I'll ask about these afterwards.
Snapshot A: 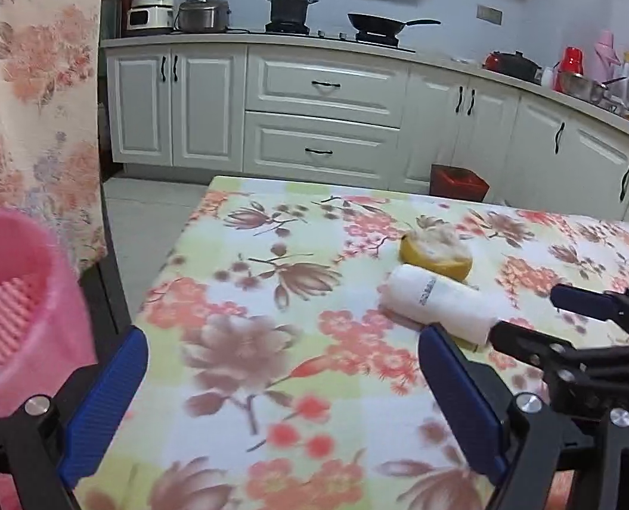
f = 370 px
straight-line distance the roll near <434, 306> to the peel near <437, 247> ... 7.9 cm
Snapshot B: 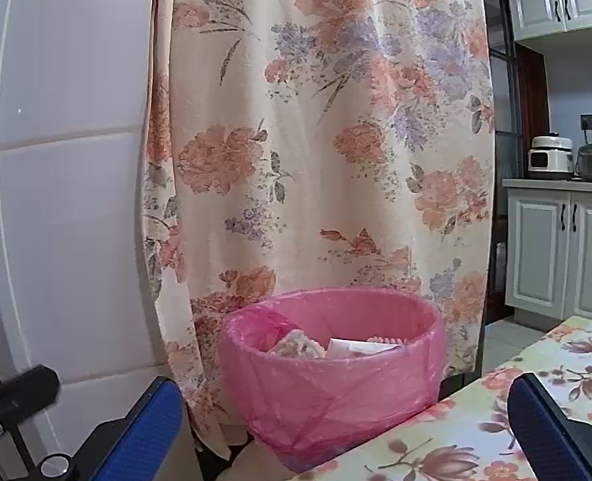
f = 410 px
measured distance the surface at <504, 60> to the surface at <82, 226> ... 250.2 cm
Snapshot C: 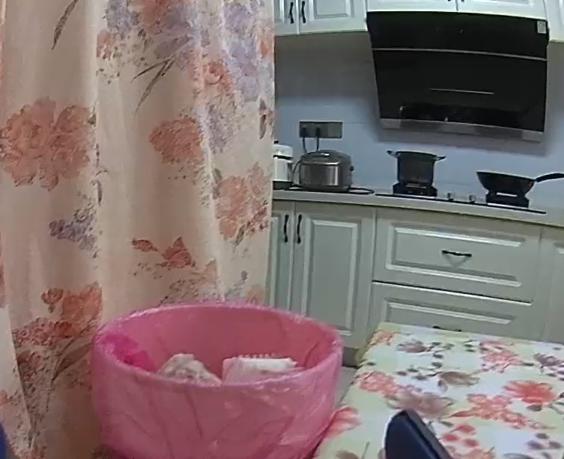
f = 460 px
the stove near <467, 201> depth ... 193.8 cm
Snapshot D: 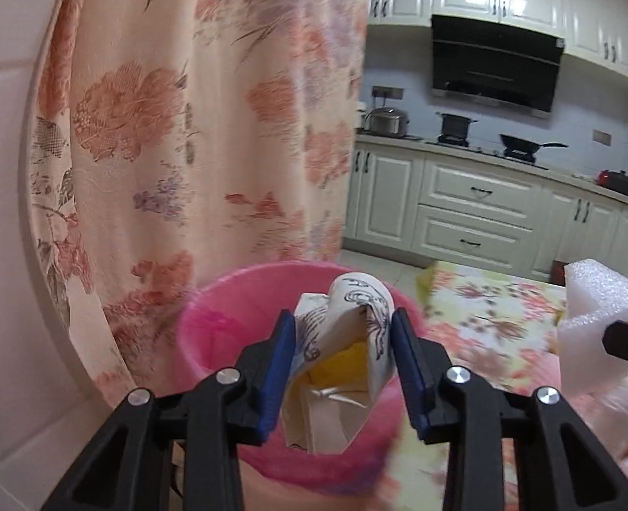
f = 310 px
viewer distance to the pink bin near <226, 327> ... 31.8 cm
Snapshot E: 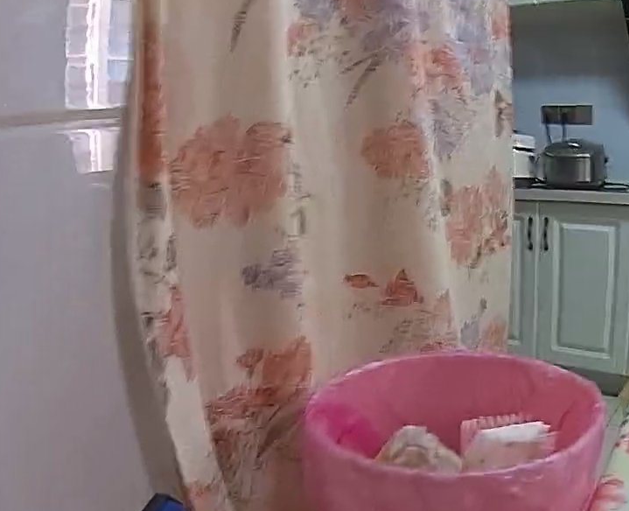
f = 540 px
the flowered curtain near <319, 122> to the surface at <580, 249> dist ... 160.7 cm
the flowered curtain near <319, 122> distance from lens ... 53.3 cm
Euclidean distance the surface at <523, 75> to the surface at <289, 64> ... 230.9 cm
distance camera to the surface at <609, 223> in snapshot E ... 173.1 cm
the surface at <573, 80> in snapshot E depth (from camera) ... 223.9 cm
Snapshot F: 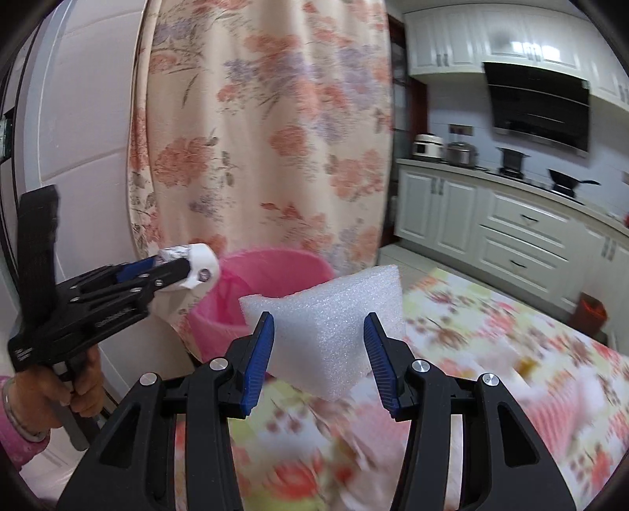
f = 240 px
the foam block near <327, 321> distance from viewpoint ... 11.2 cm
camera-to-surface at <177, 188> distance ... 37.5 cm
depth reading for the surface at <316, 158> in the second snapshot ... 61.8 cm
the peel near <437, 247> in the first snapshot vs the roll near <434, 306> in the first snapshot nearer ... the roll
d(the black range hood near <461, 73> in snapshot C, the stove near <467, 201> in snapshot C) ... 66.1 cm
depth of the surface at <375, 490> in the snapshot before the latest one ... 30.6 cm
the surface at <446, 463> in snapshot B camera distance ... 28.1 cm
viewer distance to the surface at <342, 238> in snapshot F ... 66.1 cm
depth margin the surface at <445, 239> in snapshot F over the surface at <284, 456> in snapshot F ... 150.7 cm
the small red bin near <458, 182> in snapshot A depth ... 153.0 cm
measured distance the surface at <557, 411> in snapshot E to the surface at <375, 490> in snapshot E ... 20.8 cm
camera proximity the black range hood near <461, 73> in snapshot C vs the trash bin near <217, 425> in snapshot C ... the trash bin
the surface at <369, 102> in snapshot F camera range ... 54.9 cm
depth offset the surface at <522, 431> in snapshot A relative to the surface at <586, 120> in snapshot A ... -92.5 cm
